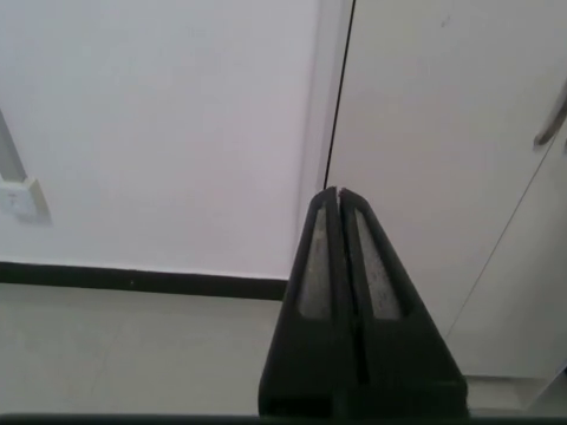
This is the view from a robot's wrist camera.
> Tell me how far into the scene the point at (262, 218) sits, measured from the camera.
847 mm.
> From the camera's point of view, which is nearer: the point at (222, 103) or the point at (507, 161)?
The point at (507, 161).
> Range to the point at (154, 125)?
733 mm.
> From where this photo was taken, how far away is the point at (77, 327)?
Somewhere near 892 mm.
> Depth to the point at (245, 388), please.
I'd say 814 mm.
